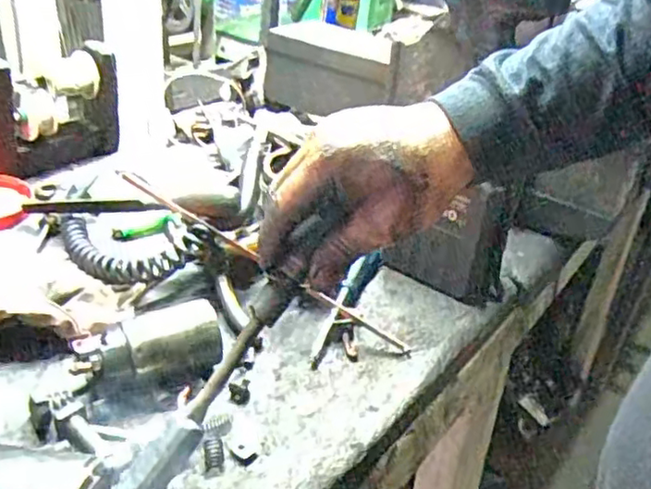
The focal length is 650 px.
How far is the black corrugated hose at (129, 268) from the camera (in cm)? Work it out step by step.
Edges: (62, 240), (205, 247)
True size ≈ 13.3 cm
Size in the image = √((205 - 62)² + (247 - 240)²) = 143 px
Distance = focal length · true size / size in the image = 650 · 13.3 / 143 = 60.5 cm
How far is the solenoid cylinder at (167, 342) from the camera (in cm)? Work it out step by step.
Edges: (98, 369), (221, 337)
True size ≈ 9.9 cm
Size in the image = √((221 - 98)² + (369 - 337)²) = 127 px
Distance = focal length · true size / size in the image = 650 · 9.9 / 127 = 50.7 cm
